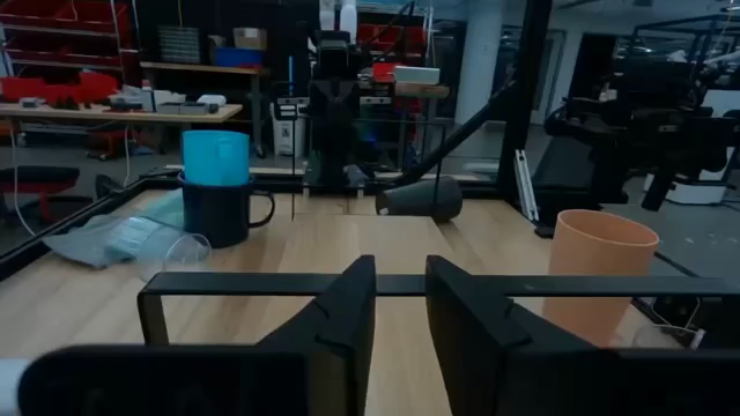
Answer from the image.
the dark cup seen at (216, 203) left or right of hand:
left
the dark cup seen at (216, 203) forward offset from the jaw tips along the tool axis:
36.6 cm
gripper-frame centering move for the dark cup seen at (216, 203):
left by 21.5 cm, down by 10.2 cm
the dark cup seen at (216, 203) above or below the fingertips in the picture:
above
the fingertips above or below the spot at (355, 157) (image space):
below
